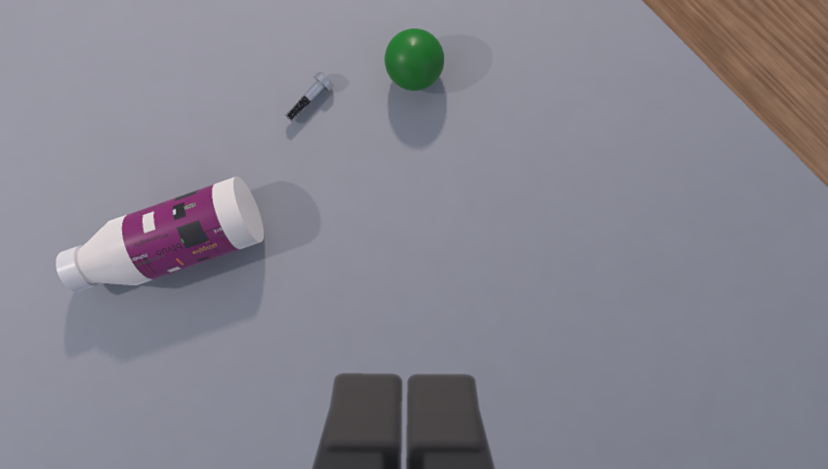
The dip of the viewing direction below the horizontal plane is 82°.
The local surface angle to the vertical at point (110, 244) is 86°.
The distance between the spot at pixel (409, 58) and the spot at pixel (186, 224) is 19 centimetres.
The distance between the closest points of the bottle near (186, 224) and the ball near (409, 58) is 13 centimetres.
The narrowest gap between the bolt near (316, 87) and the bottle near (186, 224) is 6 centimetres.
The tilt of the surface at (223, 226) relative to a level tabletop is 27°.
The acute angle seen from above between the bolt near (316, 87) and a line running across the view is 47°.
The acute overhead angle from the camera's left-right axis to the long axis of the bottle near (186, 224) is 19°.
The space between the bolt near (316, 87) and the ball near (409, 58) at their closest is 4 centimetres.
